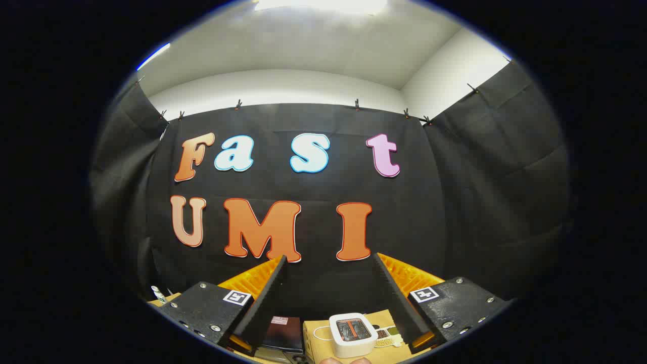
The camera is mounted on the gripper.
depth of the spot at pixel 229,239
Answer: 58.4 centimetres
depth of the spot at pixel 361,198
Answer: 71.7 centimetres
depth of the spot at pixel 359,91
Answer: 208.6 centimetres
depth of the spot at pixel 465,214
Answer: 69.1 centimetres
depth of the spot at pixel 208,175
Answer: 66.0 centimetres
